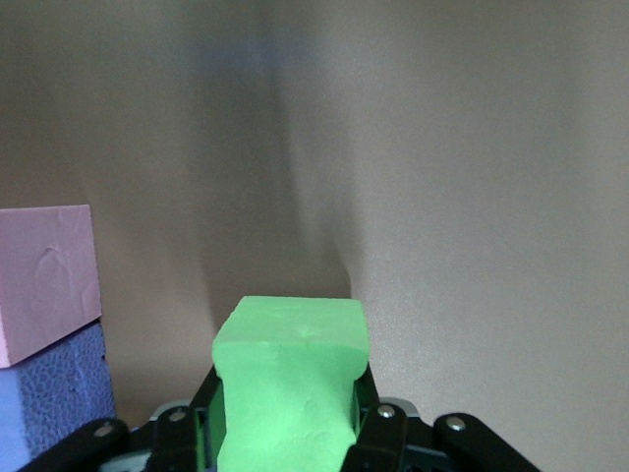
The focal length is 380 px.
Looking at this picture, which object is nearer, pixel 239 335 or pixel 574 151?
pixel 239 335

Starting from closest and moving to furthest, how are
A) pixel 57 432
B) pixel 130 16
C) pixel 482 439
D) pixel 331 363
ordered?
pixel 482 439 < pixel 331 363 < pixel 57 432 < pixel 130 16

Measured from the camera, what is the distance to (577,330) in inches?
8.20

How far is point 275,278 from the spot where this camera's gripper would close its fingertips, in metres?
0.06

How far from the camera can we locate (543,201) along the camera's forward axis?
7.93 inches

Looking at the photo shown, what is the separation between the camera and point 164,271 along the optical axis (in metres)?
0.20

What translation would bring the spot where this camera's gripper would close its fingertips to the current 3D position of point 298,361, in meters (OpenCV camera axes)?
(0.004, -0.016, -0.029)

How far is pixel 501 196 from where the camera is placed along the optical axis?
0.659 feet

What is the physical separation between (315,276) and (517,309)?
0.11 meters

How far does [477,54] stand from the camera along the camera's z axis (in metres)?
0.19

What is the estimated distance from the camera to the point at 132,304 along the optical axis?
204 millimetres

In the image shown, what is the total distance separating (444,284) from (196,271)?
13.4 centimetres

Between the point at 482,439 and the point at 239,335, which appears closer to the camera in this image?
the point at 482,439

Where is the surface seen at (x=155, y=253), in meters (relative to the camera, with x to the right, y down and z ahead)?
(-0.086, 0.008, 0.202)

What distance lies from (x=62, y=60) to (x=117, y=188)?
70 mm

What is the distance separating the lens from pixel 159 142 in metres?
0.20

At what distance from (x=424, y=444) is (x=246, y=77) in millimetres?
179

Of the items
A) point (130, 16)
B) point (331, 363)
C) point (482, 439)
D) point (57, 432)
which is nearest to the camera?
point (482, 439)

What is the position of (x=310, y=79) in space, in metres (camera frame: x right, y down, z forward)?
(-0.004, -0.081, 0.195)

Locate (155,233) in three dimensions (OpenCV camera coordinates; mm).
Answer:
(-85, -2, 201)

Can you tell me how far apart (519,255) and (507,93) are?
8.5cm

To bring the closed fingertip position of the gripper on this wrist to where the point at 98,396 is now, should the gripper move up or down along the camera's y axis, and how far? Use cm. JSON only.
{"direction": "down", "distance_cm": 2.3}

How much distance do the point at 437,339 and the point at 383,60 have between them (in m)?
0.15

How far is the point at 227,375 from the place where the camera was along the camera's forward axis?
136mm

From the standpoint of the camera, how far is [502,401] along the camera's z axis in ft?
0.69

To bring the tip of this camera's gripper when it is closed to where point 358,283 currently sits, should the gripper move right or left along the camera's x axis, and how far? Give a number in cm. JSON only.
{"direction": "right", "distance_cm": 3.3}
